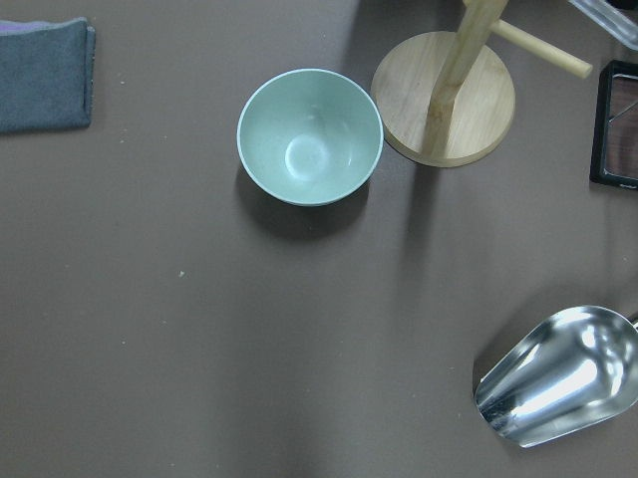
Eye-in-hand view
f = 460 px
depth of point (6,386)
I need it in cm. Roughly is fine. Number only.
43
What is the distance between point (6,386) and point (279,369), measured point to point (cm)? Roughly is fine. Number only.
26
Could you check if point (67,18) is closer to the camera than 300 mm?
no
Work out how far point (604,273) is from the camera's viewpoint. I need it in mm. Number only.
449
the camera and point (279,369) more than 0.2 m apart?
yes
